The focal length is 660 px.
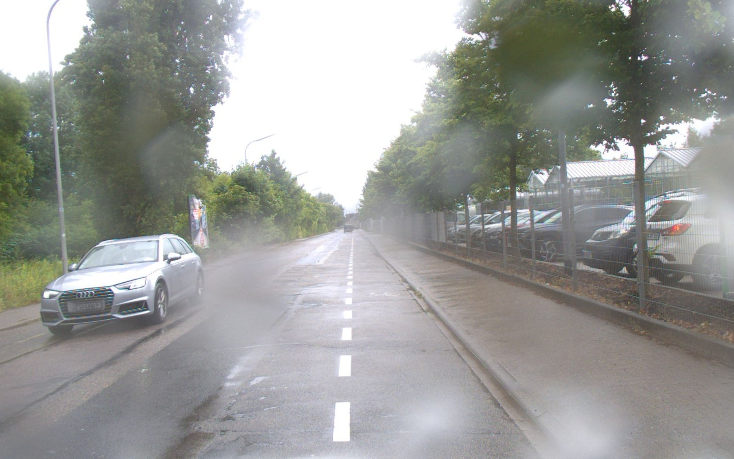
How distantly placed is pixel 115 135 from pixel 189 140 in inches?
145

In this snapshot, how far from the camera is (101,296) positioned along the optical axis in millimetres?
10817

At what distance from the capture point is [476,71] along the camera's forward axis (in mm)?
15369

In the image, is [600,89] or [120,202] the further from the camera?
[120,202]

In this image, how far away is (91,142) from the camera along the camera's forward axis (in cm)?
3269

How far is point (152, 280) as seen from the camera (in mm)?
10930

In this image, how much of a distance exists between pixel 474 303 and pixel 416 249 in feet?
75.9

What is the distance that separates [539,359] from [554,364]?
29 cm

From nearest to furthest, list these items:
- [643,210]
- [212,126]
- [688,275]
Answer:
[688,275]
[643,210]
[212,126]

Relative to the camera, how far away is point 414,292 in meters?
13.7

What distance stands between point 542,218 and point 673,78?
4.12m

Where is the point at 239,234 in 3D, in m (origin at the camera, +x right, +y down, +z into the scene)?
(-9.63, 0.36, 49.68)

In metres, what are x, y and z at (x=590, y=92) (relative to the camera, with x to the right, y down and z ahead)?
(3.17, -1.84, 9.27)

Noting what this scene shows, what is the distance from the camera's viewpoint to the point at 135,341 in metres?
10.7

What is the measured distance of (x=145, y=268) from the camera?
11186 millimetres

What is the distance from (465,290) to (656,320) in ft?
19.7

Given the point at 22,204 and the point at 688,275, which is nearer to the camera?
the point at 688,275

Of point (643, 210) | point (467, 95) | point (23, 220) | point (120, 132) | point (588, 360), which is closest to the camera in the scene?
point (588, 360)

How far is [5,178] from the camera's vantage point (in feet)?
176

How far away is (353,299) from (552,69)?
227 inches

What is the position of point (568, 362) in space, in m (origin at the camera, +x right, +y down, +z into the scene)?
(2.02, 1.27, 6.57)

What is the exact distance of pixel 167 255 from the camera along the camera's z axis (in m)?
13.2

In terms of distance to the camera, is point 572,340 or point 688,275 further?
point 572,340
